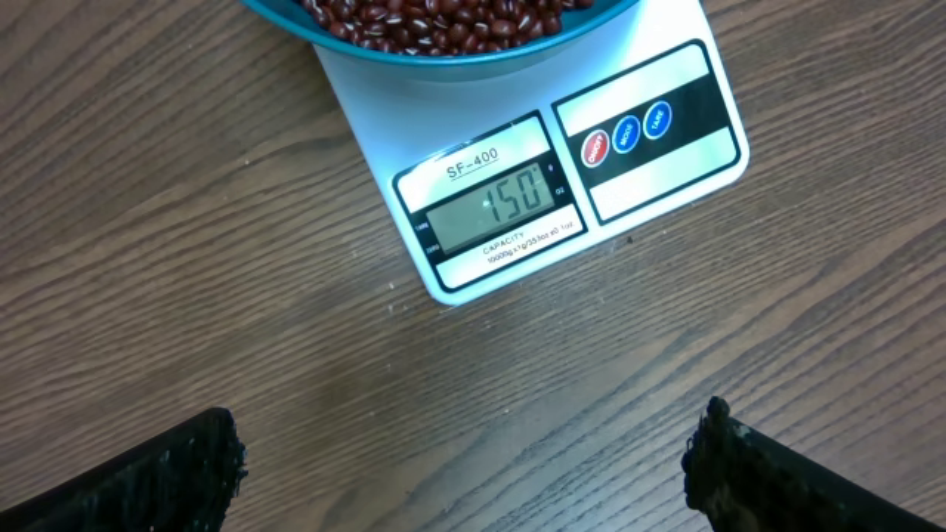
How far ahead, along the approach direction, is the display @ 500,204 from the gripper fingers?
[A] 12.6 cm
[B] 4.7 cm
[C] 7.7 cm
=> [A]
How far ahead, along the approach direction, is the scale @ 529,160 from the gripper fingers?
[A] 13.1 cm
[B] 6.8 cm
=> [A]
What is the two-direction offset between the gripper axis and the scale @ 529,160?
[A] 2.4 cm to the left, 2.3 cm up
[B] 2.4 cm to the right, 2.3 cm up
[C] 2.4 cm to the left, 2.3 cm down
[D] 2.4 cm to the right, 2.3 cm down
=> [B]
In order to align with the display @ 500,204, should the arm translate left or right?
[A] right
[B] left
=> [A]
